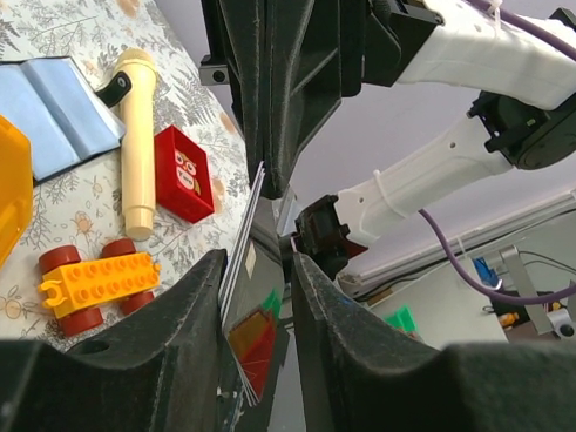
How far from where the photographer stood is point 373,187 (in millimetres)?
553

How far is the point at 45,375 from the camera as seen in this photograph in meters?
0.03

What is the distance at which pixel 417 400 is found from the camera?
1.67 inches

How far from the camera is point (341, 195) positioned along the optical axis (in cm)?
58.0

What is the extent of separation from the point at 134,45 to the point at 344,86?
0.48 m

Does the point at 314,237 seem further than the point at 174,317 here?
Yes

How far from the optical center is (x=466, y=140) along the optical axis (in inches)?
19.29

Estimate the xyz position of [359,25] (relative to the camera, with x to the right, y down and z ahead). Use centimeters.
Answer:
(3.1, -8.2, 19.7)

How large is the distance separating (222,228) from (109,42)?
0.885 ft

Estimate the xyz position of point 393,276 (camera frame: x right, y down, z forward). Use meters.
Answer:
(0.210, 0.120, 0.932)

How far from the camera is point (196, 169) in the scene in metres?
0.55

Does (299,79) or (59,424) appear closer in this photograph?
(59,424)

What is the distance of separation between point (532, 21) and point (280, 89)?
0.33 m

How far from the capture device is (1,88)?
0.35 metres

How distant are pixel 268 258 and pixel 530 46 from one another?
0.33 m

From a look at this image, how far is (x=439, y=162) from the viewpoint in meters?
0.51

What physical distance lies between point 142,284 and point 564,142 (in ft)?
1.35

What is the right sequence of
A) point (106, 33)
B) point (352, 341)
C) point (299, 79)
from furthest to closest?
point (106, 33) → point (299, 79) → point (352, 341)

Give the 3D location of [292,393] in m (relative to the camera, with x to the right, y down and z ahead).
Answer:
(0.005, 0.219, 0.574)

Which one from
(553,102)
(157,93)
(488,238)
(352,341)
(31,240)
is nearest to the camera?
(352,341)

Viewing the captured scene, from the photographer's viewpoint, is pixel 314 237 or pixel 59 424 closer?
pixel 59 424

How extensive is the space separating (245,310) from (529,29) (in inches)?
13.99

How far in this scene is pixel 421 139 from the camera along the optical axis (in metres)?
0.84
